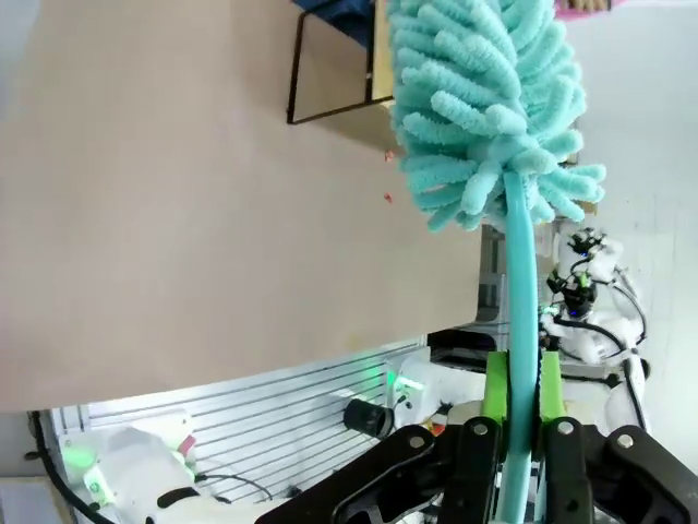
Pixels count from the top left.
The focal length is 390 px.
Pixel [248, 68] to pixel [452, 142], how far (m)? 0.50 m
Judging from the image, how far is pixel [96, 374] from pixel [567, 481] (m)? 0.49 m
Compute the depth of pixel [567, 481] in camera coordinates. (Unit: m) 0.07 m
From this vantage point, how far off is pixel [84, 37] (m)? 0.32 m
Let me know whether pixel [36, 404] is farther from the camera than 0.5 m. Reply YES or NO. NO
